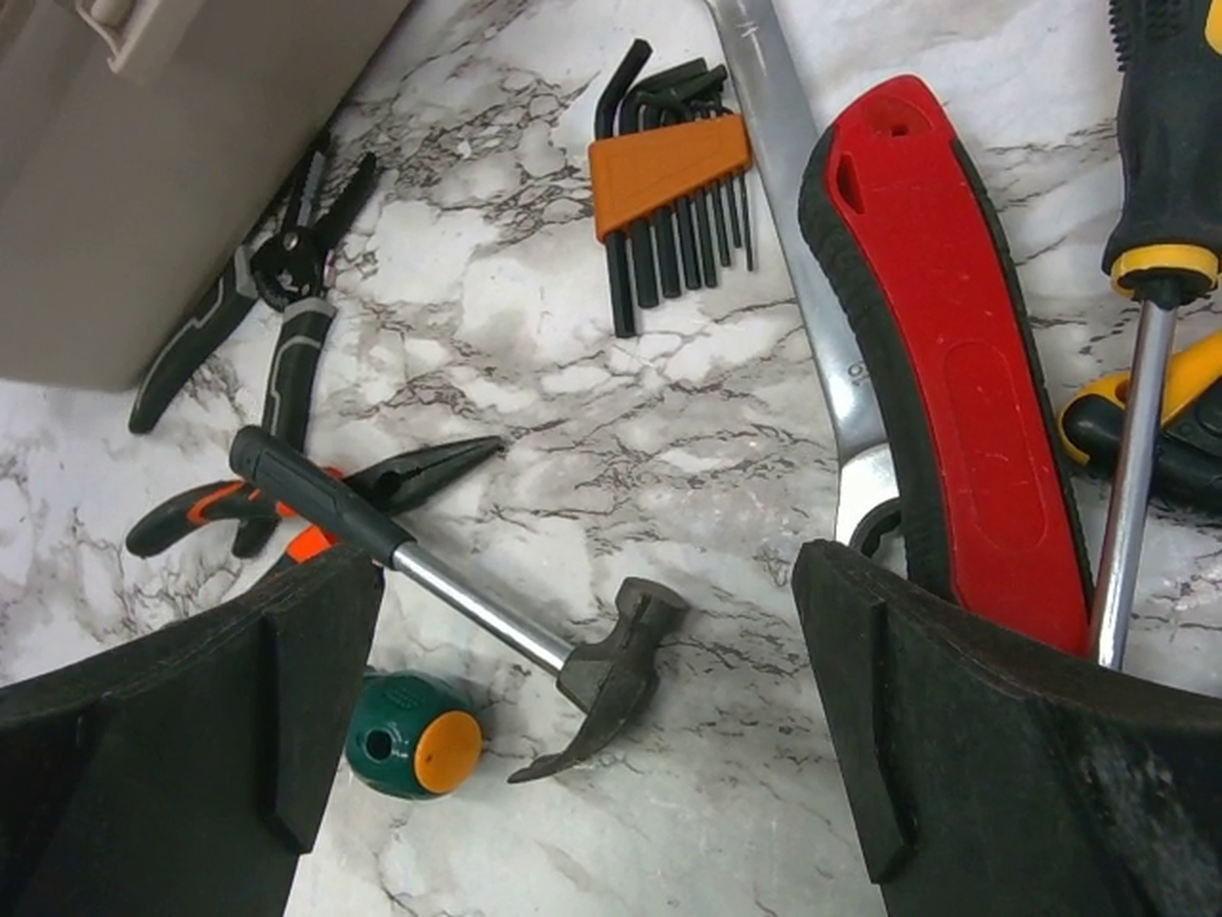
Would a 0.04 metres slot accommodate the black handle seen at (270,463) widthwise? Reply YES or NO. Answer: YES.
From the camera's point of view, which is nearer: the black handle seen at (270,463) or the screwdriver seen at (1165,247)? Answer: The screwdriver.
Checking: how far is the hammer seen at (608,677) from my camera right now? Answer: Roughly 190 millimetres.
